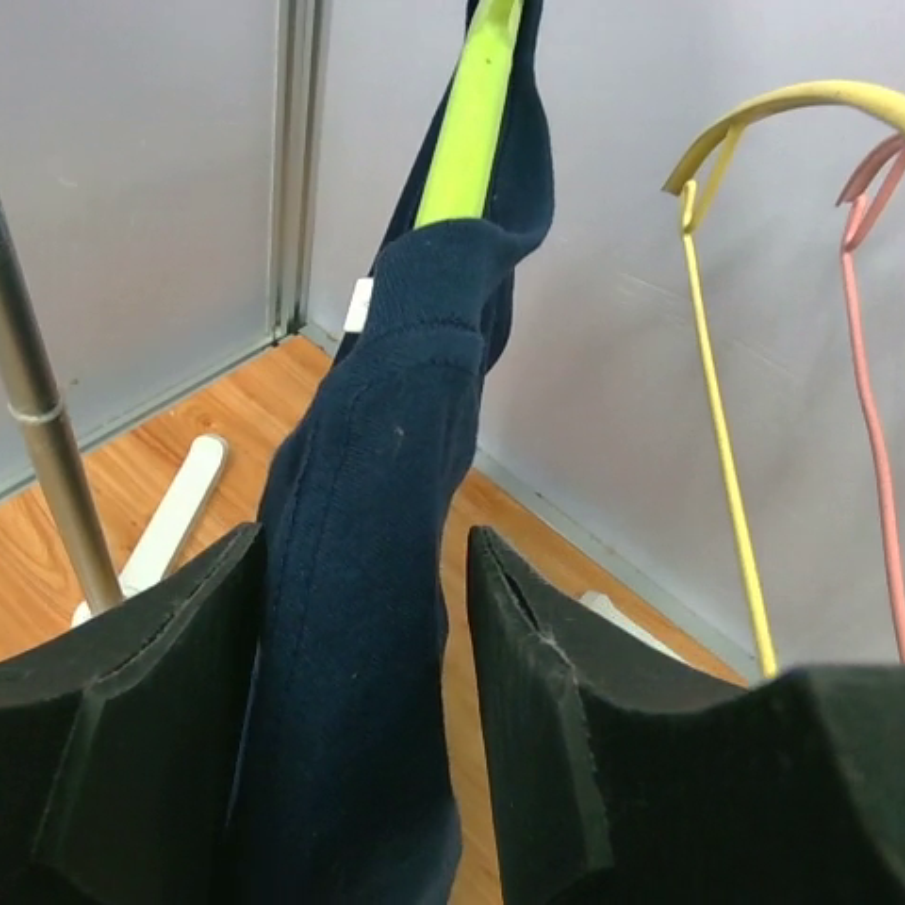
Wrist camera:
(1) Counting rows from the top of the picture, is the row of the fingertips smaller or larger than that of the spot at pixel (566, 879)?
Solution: smaller
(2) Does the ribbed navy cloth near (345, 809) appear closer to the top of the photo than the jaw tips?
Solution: nope
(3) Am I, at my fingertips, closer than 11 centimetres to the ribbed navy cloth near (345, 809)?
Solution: yep
